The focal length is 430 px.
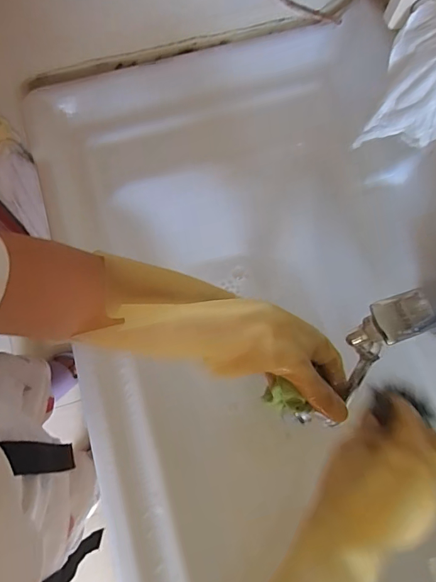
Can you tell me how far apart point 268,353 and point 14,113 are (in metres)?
0.458

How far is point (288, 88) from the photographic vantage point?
0.567m

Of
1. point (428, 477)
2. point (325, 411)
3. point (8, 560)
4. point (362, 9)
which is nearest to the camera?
point (8, 560)

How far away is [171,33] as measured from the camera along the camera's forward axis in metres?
0.515

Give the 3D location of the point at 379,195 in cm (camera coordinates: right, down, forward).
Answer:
(20.2, -12.0, 54.2)

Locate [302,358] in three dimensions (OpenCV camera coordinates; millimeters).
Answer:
(74, 59, 382)

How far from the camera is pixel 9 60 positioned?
48.3 cm

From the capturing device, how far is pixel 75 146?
0.529m

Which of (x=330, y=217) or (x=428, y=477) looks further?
(x=330, y=217)

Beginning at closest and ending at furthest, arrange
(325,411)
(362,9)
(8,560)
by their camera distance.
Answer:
(8,560) < (325,411) < (362,9)

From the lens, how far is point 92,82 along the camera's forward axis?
532 millimetres

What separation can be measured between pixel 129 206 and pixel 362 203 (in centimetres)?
29.9

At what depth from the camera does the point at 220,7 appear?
1.661ft

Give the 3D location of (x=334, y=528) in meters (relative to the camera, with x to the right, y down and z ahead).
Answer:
(0.080, 0.163, 0.302)

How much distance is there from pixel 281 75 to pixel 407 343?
0.375 metres

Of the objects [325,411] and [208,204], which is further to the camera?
[208,204]

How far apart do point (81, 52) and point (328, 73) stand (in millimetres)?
311

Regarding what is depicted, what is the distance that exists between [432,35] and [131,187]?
1.151ft

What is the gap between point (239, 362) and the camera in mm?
391

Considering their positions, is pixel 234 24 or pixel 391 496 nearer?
pixel 391 496

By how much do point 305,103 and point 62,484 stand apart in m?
0.592

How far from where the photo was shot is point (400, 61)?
38.5cm

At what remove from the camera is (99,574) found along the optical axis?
3.953 feet
